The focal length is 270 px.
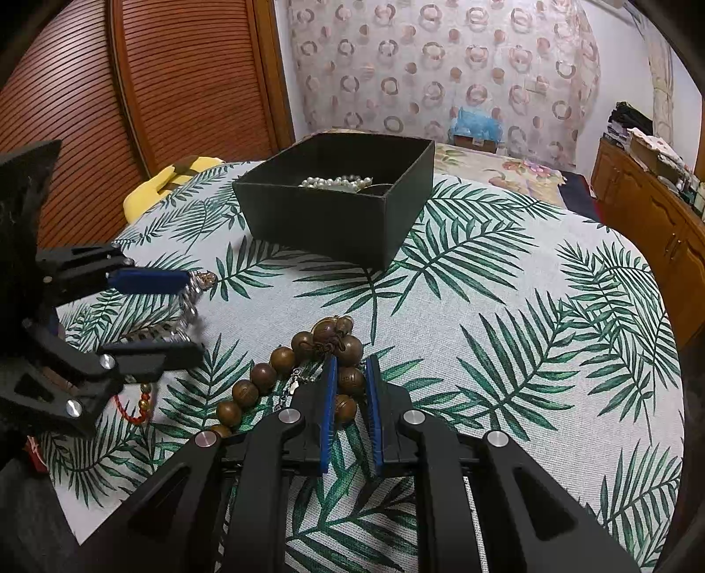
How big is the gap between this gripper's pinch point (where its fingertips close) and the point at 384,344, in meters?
0.03

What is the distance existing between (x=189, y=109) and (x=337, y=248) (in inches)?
41.15

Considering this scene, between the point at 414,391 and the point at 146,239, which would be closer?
the point at 414,391

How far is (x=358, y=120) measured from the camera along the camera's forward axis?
6.012 ft

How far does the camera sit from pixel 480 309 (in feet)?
0.50

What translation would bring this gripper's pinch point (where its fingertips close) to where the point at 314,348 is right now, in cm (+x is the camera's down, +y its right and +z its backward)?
(-1.1, -1.9, -0.5)

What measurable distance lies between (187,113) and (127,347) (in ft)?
3.54

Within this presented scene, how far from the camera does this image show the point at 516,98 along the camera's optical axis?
122.1 centimetres

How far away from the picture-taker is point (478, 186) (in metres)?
0.25

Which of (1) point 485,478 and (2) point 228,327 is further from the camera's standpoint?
(2) point 228,327

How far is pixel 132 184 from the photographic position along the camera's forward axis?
0.65 meters

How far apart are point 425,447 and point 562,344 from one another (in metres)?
0.13

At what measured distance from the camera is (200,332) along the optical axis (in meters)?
0.16

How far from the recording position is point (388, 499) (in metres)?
0.09

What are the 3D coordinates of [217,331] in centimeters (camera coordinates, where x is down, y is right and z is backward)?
(2.3, -8.8, -16.3)

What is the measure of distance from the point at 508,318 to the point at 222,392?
0.17 metres

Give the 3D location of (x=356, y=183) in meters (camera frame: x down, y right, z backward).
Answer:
(-0.105, 0.005, -0.237)

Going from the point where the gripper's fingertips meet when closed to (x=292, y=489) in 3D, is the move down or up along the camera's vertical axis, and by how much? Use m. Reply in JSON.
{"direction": "down", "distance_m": 0.050}

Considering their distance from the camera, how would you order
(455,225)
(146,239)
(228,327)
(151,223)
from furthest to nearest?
(151,223), (146,239), (455,225), (228,327)

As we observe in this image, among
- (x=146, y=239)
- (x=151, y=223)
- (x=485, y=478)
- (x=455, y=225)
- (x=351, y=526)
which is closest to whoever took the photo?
(x=485, y=478)

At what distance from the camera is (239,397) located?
12.1cm

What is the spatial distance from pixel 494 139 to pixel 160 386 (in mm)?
2034

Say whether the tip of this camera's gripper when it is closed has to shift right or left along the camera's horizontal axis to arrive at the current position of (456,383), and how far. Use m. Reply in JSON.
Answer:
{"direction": "right", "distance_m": 0.052}

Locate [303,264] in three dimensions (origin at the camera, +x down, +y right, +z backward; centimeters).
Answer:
(-2.4, -3.5, -19.7)

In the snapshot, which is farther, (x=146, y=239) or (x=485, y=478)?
(x=146, y=239)

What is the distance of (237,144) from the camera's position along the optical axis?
3.324 feet

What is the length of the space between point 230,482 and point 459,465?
6.6cm
